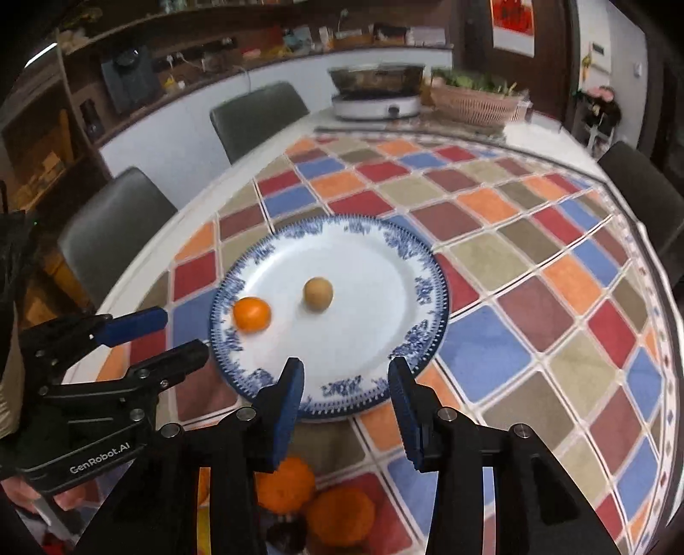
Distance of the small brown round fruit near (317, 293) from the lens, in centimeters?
22 cm.

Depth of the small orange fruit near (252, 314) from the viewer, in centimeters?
21 cm.

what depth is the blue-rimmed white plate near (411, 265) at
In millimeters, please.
236 mm.

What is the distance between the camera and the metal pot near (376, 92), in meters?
0.50 m.

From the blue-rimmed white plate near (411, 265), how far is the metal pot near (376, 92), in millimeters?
534 mm.

